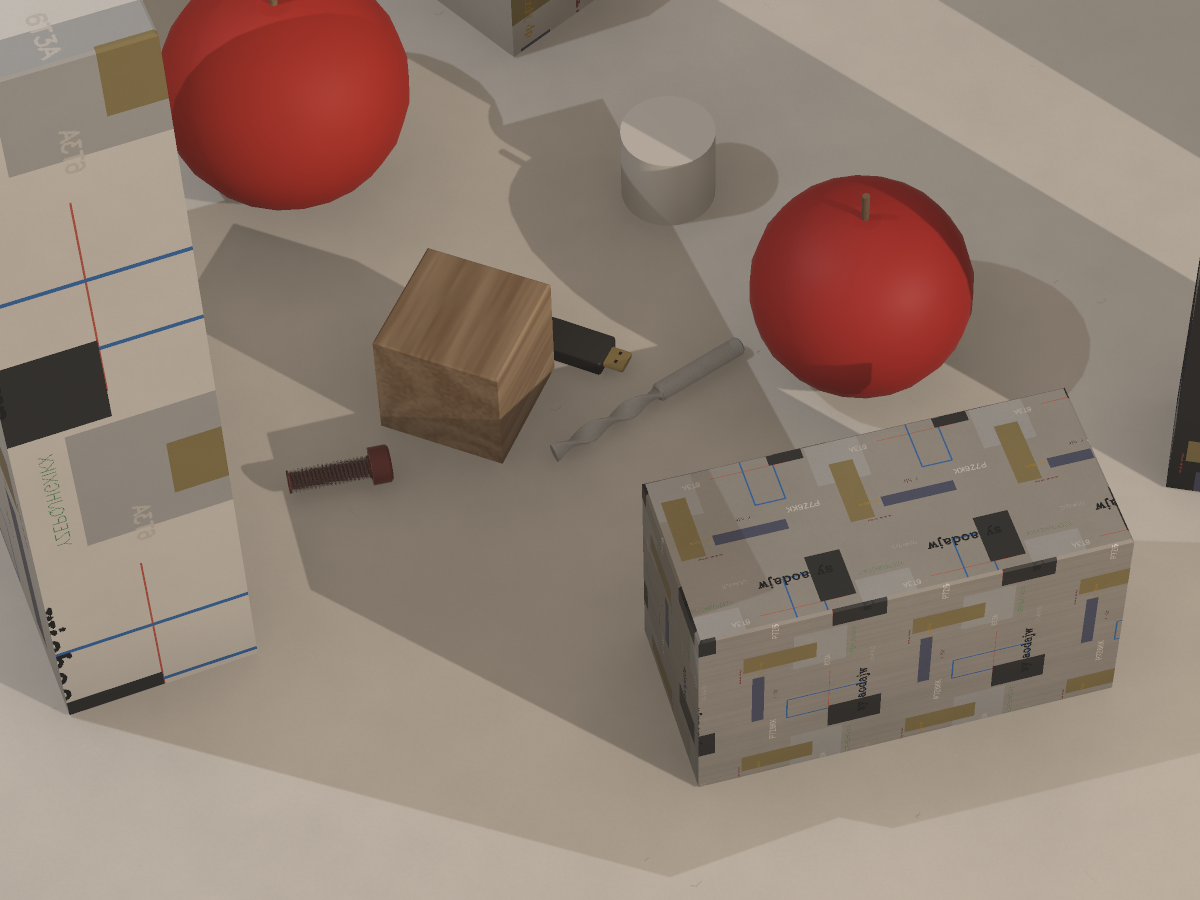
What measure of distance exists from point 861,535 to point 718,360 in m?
0.149

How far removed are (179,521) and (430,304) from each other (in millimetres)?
135

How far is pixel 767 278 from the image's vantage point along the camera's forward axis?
1189 millimetres

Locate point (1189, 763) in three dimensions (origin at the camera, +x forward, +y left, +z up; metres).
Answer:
(1.132, -0.178, -0.094)

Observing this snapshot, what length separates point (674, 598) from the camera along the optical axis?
43.09 inches

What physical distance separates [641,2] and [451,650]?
28.6cm

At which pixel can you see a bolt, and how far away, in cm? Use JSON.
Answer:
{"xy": [345, 471], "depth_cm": 119.5}

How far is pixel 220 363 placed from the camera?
1.236 metres

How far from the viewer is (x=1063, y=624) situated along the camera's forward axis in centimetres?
111.4

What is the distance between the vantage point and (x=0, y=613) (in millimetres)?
1175

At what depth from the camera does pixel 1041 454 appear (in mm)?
1109

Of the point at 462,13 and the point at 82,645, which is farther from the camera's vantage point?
the point at 462,13

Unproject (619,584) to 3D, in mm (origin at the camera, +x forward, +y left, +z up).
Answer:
(1177, -6, -42)

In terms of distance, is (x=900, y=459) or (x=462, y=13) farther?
(x=462, y=13)

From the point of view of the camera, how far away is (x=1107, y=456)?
3.952ft

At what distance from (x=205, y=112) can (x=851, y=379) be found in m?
0.229

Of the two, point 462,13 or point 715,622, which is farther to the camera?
point 462,13

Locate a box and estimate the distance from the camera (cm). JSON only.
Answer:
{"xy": [883, 585], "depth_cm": 108.1}

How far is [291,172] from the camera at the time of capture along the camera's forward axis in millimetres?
1232
